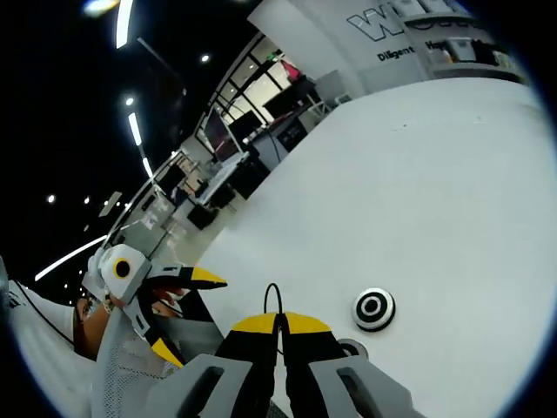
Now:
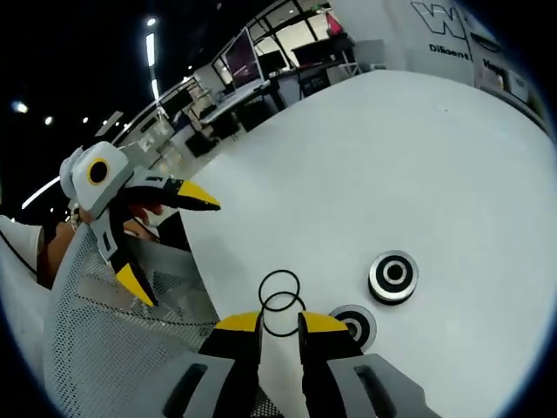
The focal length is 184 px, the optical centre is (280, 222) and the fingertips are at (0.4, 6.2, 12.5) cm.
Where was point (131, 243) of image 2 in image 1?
[160, 321]
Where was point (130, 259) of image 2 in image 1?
[161, 334]
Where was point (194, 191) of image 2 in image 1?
[203, 274]
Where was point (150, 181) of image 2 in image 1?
[167, 271]
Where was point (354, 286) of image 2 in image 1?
[343, 322]
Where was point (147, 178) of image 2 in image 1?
[164, 269]
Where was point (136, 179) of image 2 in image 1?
[155, 271]
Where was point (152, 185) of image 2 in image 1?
[170, 274]
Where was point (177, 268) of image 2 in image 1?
[204, 337]
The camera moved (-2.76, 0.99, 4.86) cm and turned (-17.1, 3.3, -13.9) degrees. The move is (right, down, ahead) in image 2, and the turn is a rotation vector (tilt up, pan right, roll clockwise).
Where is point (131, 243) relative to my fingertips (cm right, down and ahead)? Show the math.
In image 1: (160, 321)
Lens distortion: too large to triangulate
Estimated depth ≈ 20.4 cm
Right of the camera ≈ -21.9 cm
Down from the camera ≈ 3.1 cm
Offset = (right, down, depth) - fingertips = (-21.9, 3.1, 20.4) - (0.4, 6.2, 12.5) = (-22.3, -3.1, 7.9) cm
Is that point where the fingertips would close? no
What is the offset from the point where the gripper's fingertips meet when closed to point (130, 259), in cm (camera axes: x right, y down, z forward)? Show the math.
In image 1: (161, 334)
Lens distortion: too large to triangulate
Estimated depth ≈ 13.7 cm
Right of the camera ≈ -15.2 cm
Down from the camera ≈ 3.7 cm
Offset = (right, down, depth) - fingertips = (-15.2, 3.7, 13.7) - (0.4, 6.2, 12.5) = (-15.6, -2.5, 1.2) cm
Is that point where the fingertips would close? no
